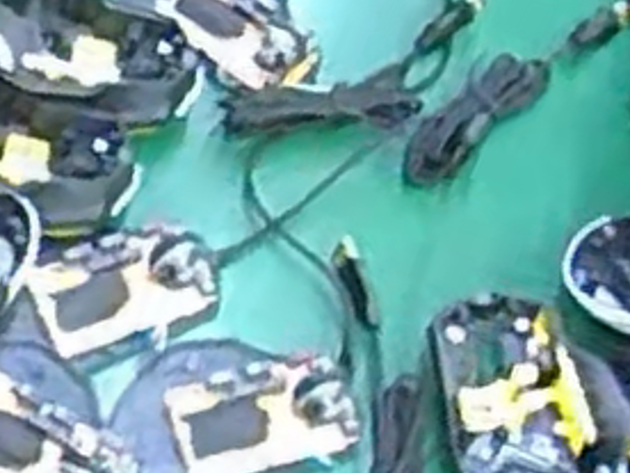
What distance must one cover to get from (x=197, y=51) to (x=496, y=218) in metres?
0.17

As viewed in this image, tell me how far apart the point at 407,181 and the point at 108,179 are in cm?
15.6

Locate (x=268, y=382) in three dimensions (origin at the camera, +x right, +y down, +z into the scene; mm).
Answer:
(-21, 64, 639)

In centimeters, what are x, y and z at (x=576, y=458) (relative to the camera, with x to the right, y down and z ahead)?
(11.1, 9.4, 63.3)

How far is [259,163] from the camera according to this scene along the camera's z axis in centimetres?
71.1

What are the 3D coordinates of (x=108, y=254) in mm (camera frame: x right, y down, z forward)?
(-93, 8, 654)

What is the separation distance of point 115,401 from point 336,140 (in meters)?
0.18

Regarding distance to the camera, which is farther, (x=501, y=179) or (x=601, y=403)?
(x=501, y=179)

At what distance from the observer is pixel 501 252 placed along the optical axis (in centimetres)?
71.7

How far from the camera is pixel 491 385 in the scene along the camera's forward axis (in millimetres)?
654

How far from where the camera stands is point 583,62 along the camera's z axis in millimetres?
774

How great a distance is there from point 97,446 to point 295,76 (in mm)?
224

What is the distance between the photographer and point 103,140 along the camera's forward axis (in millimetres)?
674

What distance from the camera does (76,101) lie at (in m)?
0.67

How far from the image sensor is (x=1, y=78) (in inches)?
26.20

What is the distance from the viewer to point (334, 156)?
28.34 inches

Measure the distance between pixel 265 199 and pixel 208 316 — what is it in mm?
70

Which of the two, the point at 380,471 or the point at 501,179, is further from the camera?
the point at 501,179

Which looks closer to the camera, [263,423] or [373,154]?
[263,423]

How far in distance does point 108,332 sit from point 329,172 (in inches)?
5.64

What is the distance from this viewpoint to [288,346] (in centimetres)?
67.1
